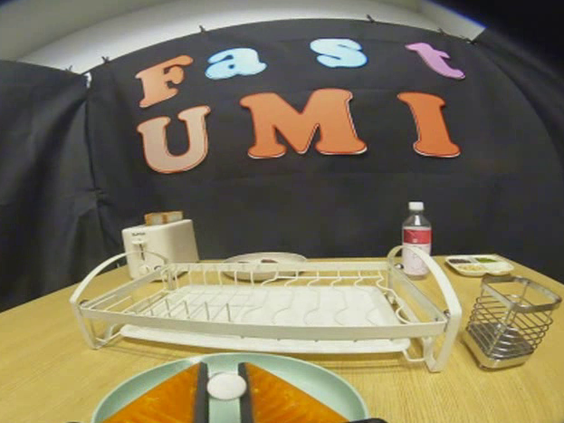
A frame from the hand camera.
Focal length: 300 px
<question>Not the pixel distance, the real one: how far is the point at (116, 322) from the white toaster at (159, 245)?
A: 0.327 meters B: 0.627 meters C: 0.170 meters</question>
<answer>A: 0.327 meters</answer>
<question>Give me the depth of the bottle at (416, 240).
A: 0.217 meters B: 0.138 meters C: 0.536 meters D: 0.341 meters</question>
<answer>C: 0.536 meters</answer>
<question>From this vantage point, how far off is the point at (116, 322)?
A: 0.573 meters B: 0.281 meters</question>
<answer>B: 0.281 meters</answer>
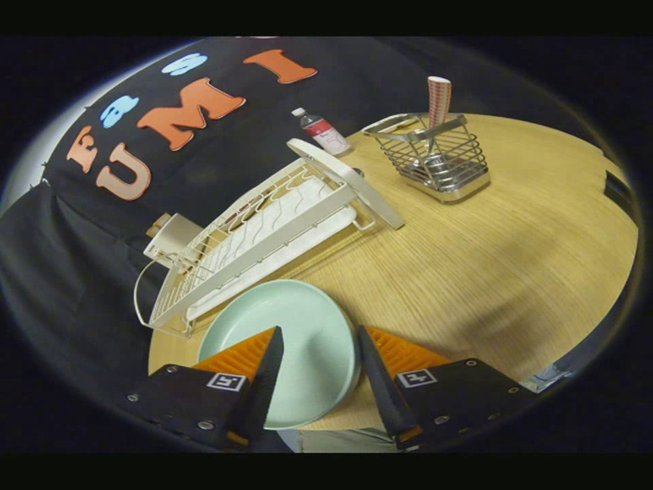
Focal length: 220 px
<question>Not the pixel distance, the real one: how far is the wooden table at (481, 259) from the point at (447, 325)?
A: 0.031 meters B: 0.062 meters</question>
<answer>B: 0.062 meters</answer>
<question>Give me the depth of the wooden table at (481, 259).
A: 0.219 meters B: 0.139 meters</question>
<answer>B: 0.139 meters</answer>
<question>From this vantage point, how far off is the point at (287, 135)?
A: 0.316 meters B: 0.637 meters</question>
<answer>B: 0.637 meters</answer>
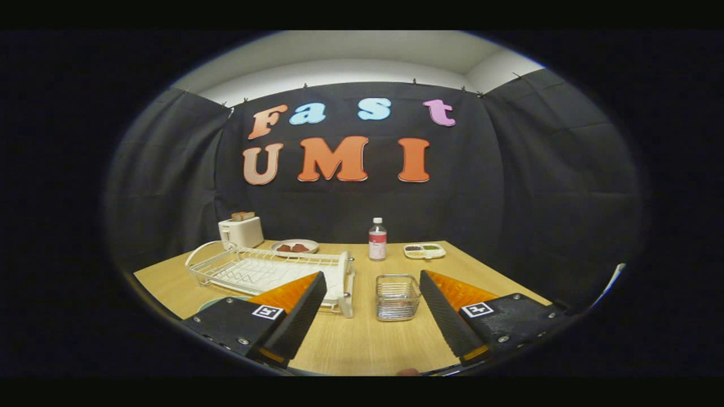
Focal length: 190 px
<question>Not the pixel distance, the real one: how far is the wooden table at (362, 345) from the point at (234, 105)?
A: 1.606 meters B: 0.813 meters C: 0.578 meters D: 1.142 meters</question>
<answer>A: 1.606 meters</answer>
<question>Give me the depth of the wooden table at (362, 345).
A: 0.210 meters B: 0.414 meters C: 0.815 meters D: 0.107 meters</question>
<answer>A: 0.210 meters</answer>
<question>From this vantage point, how far off is the point at (234, 105)?
A: 1.285 meters B: 0.862 meters</question>
<answer>B: 0.862 meters</answer>
